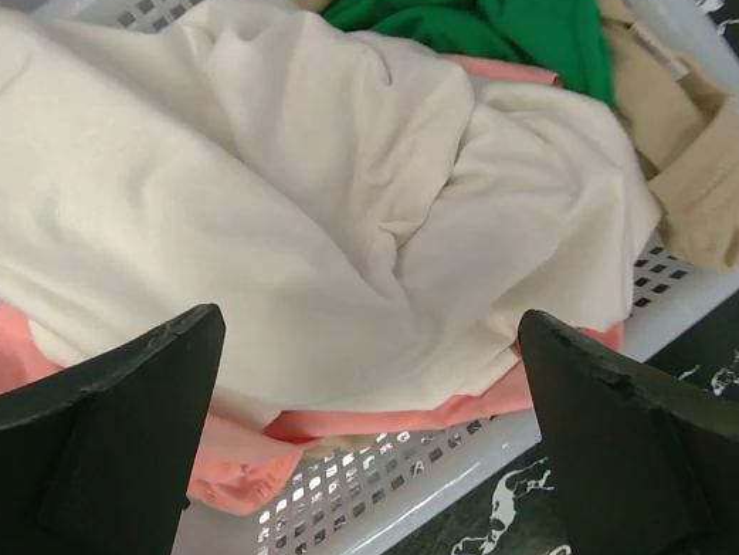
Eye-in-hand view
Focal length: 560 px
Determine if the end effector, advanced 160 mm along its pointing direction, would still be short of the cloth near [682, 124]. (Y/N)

N

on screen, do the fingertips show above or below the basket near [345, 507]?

Above

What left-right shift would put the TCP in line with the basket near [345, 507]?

Left by 0.5 in

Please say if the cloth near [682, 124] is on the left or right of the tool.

Right

